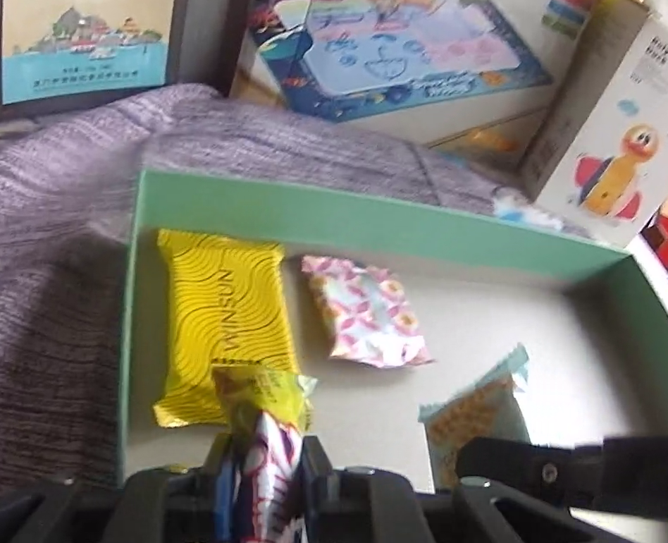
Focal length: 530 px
- Work out how far the duck toy box at [626, 150] is from the camera's viewpoint. In mm, please. Just the number.
= 448
- When you look at this photo, can you tell me which of the two, the yellow packet at [225, 319] or the yellow-and-white snack packet at [267, 418], is positioned farther away from the camera that took it?
= yellow packet
- Report the depth difference of the spot at pixel [571, 147] with respect to the pink patterned packet at [366, 312]. In mm, please. Just the number.
= 166
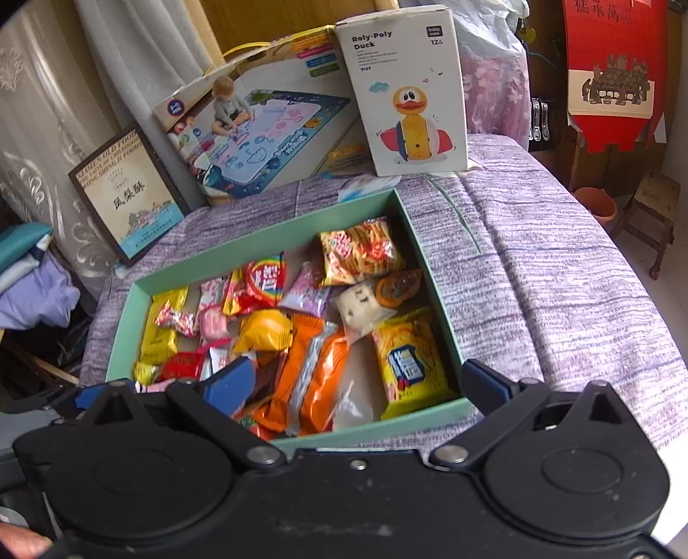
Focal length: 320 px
- Work out how far the orange jelly cup at [398, 286] is from the camera's viewpoint. In mm, please. Just the number.
= 302
- When you look at this photo, can you tell me which of the two, the purple cloth at [538, 280] or the duck toy carton at [409, 90], is positioned farther away from the camera that took it?
= duck toy carton
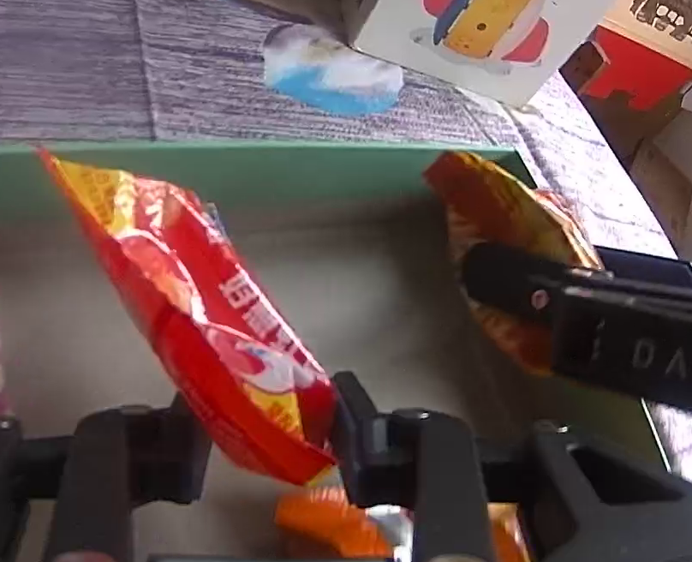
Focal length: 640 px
- Work out how far the orange packet at [331, 523] is from the camera's viewpoint. In mm, please. Just the number.
= 189
- When you look at this photo, can you tell me which of the two, the red snack packet at [202, 297] or the spot at pixel [312, 38], is positioned farther away from the camera that took it?
= spot at pixel [312, 38]
